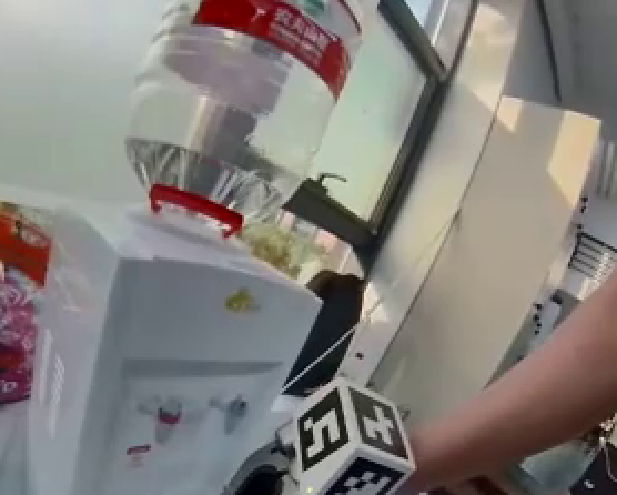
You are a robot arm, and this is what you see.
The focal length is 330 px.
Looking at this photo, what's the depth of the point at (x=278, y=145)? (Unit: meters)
I'd say 0.394 m.
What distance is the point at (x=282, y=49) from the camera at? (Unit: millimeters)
Approximately 357 mm.
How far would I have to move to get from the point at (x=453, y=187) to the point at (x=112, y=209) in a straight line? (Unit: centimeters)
Somewhere around 140.2 cm.
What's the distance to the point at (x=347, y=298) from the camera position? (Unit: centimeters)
Depth: 124.8 cm.
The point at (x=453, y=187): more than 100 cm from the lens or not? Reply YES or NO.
YES.
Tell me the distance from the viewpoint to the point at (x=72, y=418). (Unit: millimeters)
It's about 265 mm away.
